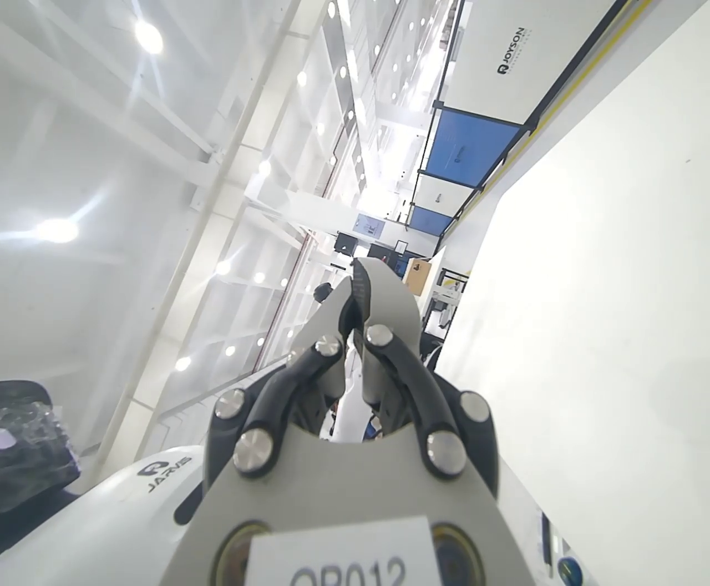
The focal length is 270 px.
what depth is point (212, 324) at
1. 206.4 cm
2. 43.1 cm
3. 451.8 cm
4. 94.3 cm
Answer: 3
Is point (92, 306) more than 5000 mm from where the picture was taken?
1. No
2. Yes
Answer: 1
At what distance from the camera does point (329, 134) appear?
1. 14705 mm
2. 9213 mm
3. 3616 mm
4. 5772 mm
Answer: 4
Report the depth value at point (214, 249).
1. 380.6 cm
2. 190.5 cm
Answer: 1
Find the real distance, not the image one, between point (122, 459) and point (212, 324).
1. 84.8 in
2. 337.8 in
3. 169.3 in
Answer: 1
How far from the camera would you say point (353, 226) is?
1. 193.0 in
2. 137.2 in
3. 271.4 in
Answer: 1
